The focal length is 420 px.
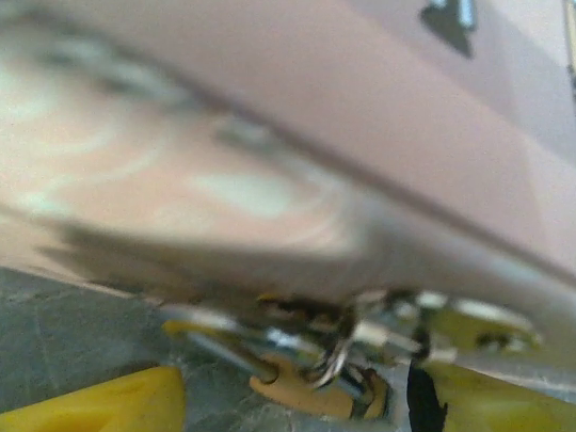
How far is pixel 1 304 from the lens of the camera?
8.4cm

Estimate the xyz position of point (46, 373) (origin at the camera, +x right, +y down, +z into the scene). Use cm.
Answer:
(-5.0, 3.3, 8.5)

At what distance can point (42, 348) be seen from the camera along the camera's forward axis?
0.282 feet

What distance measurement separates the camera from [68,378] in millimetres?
87

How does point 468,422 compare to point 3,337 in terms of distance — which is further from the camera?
point 3,337

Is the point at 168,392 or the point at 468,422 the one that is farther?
the point at 168,392

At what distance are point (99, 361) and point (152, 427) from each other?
0.023 meters

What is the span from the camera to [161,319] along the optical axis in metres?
0.099

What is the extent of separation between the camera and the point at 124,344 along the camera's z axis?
0.094m

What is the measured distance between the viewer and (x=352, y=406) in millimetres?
92

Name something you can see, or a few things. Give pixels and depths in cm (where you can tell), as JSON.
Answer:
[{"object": "tiny brass padlock", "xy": [318, 395], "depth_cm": 9.0}, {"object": "pink picture tin", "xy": [307, 88]}]

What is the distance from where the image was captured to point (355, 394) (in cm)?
9.1

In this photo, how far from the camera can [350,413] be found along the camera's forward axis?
93 mm

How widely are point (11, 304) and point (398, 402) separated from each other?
4.27 inches

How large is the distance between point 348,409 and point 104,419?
0.165ft

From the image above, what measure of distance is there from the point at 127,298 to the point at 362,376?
56 millimetres

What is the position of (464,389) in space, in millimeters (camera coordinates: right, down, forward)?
(32, 31, 73)
